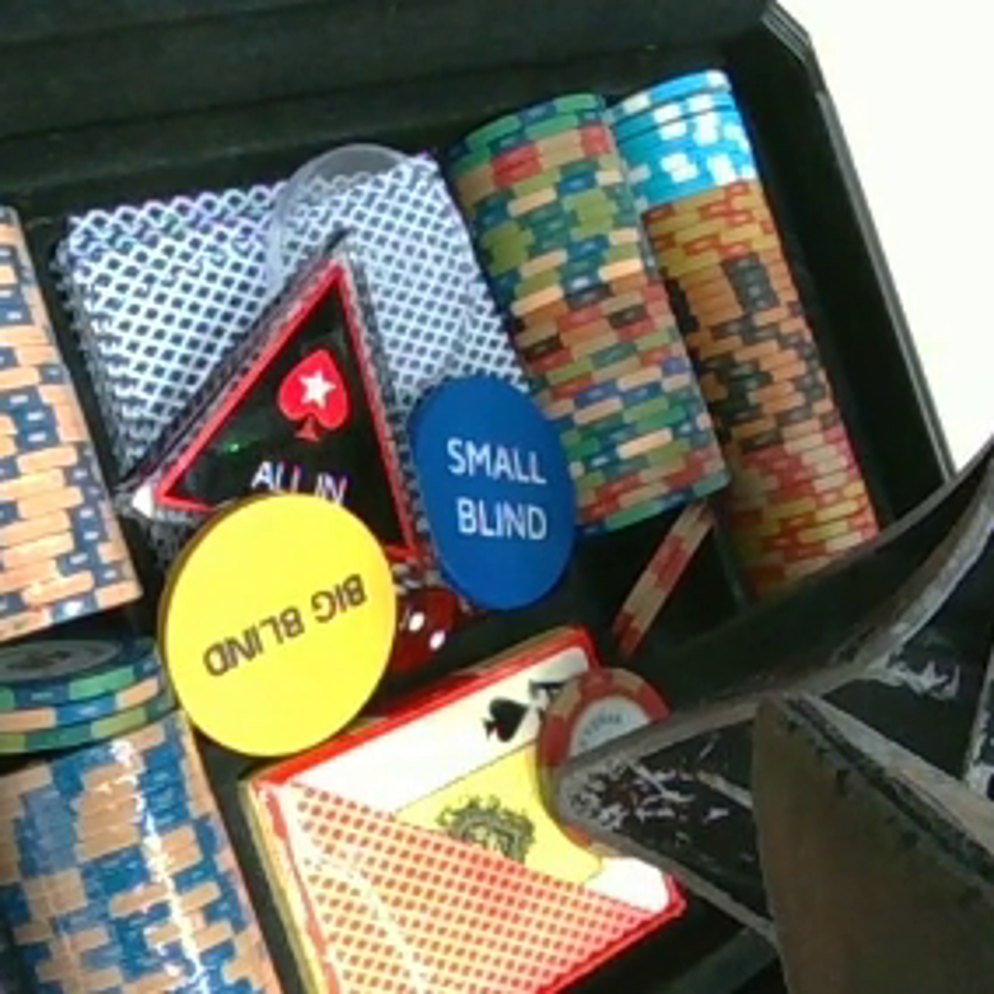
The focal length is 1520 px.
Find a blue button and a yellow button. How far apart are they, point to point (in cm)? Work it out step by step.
Blue button: pixel (488, 453), depth ≈ 31.1 cm
Yellow button: pixel (281, 607), depth ≈ 27.2 cm
Difference across the image ≈ 5.1 cm
Depth difference = 31.1 − 27.2 = 3.9 cm
Straight-line distance = √(difference across the image² + depth difference²) = √(5.1² + 3.9²) = 6.4 cm
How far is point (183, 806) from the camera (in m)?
0.242
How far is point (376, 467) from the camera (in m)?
0.288
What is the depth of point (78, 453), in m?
0.245
